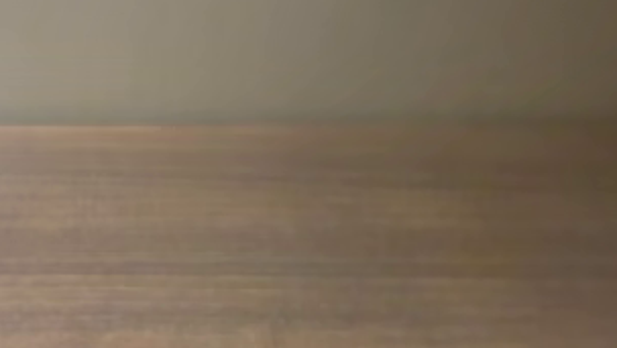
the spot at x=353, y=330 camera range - 38.4 centimetres
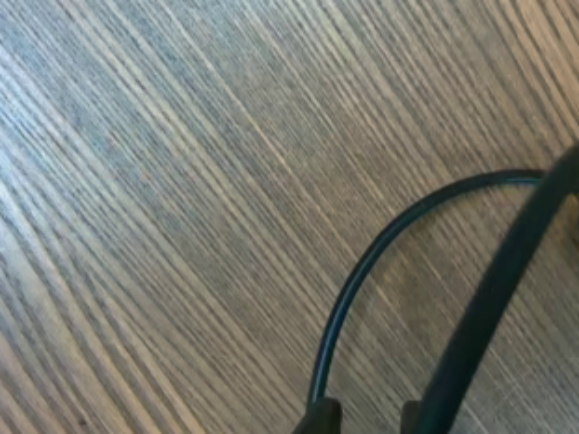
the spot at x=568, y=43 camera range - 13.8 centimetres
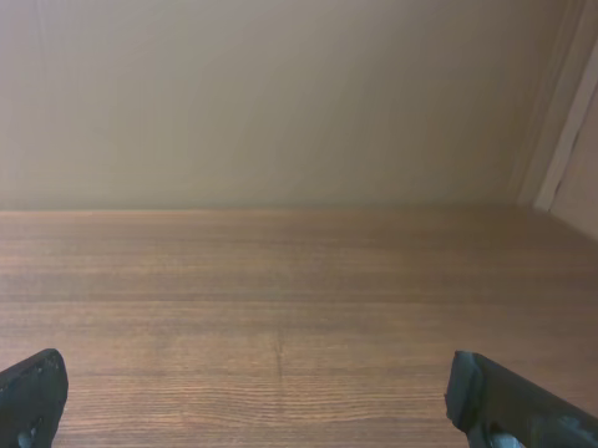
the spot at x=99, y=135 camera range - 55.4 centimetres
